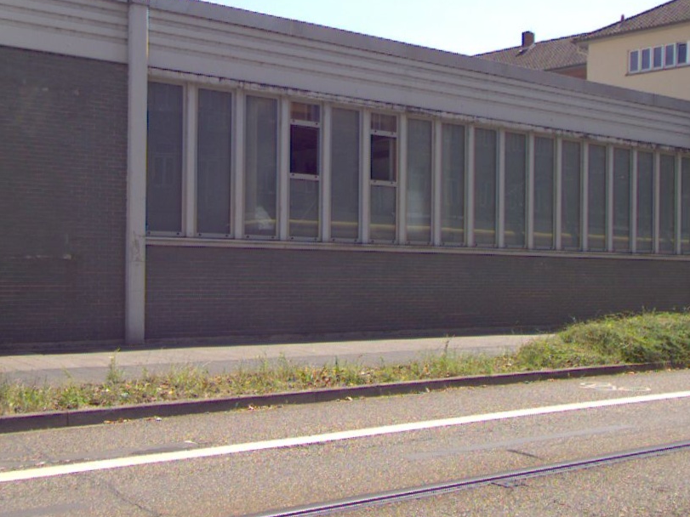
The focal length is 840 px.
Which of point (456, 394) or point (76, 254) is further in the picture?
point (76, 254)

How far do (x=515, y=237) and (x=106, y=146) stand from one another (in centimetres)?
1053

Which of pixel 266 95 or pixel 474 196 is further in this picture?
pixel 474 196

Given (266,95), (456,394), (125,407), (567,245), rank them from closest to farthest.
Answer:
(125,407), (456,394), (266,95), (567,245)

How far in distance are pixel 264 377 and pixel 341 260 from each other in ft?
23.2

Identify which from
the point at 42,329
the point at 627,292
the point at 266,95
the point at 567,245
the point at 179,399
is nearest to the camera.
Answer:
the point at 179,399

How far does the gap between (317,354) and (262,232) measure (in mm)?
3628

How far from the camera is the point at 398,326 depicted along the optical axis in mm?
18050

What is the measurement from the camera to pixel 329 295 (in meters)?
16.8

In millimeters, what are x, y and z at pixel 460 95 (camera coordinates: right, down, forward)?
(2502, -3487, 19351)

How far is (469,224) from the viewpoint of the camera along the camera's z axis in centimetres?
1966

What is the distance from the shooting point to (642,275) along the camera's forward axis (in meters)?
23.8

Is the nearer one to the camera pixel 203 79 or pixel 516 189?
pixel 203 79

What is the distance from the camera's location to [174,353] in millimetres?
12324

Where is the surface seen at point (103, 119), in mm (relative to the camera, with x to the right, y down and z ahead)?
(-4050, -2244, 13602)

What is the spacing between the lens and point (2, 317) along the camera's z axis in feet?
41.1

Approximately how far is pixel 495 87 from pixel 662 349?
7679 mm

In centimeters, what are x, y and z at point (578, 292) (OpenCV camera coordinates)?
(567, 80, 2204)

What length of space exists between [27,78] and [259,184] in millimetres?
4817

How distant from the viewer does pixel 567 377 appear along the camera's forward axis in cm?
1207

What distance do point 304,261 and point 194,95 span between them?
3777 millimetres

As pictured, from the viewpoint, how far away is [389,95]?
1786 centimetres

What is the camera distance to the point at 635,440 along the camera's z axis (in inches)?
305
